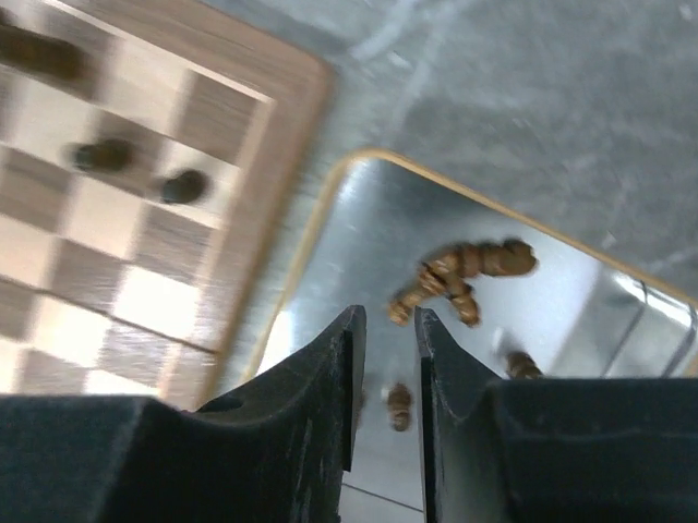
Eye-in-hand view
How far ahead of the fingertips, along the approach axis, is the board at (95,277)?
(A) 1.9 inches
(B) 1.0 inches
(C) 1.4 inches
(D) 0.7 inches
A
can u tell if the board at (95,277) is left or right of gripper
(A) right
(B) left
B
